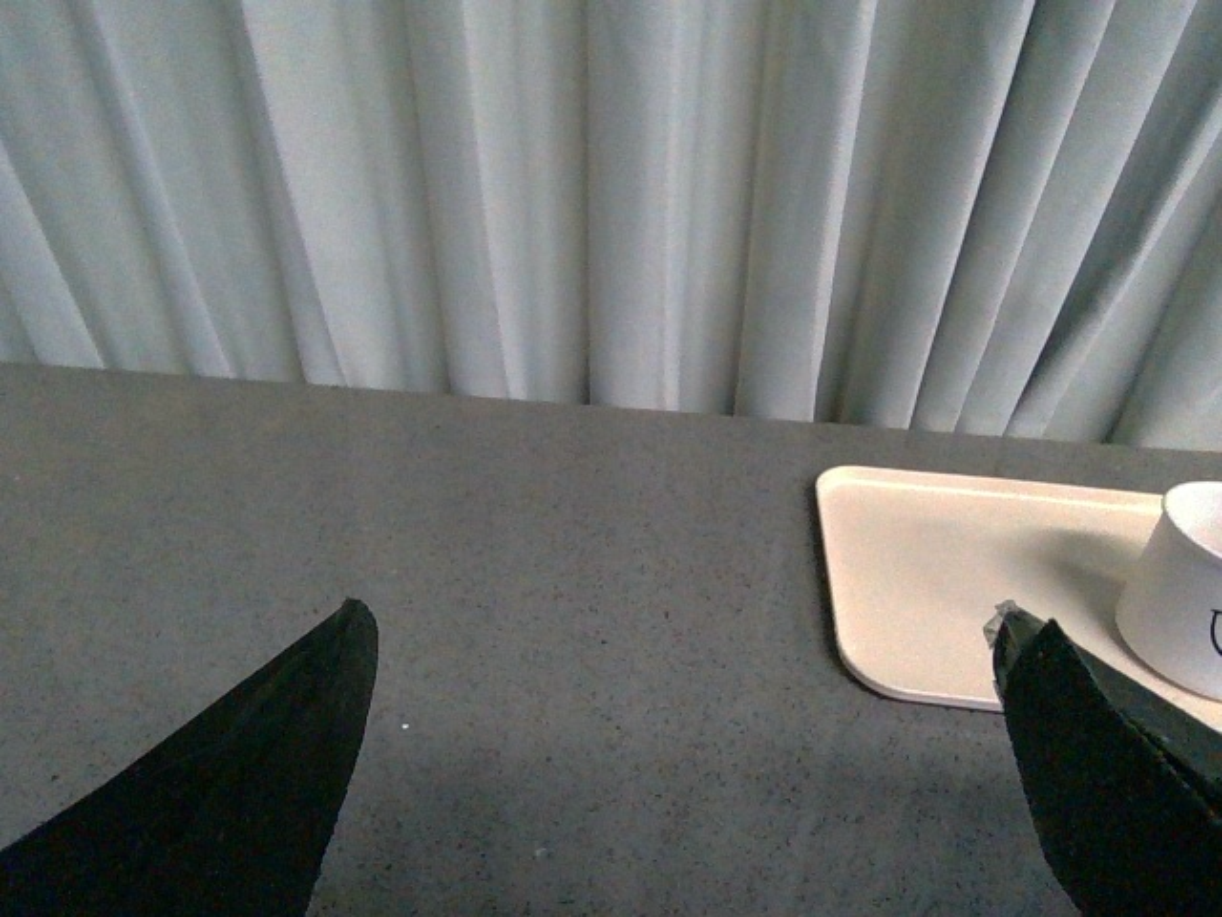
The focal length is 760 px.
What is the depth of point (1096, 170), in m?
0.511
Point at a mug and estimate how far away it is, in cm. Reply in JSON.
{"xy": [1179, 581], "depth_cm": 37.3}
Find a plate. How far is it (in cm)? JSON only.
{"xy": [955, 574], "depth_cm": 48.5}
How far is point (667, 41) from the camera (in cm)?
50.2
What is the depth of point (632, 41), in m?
0.504
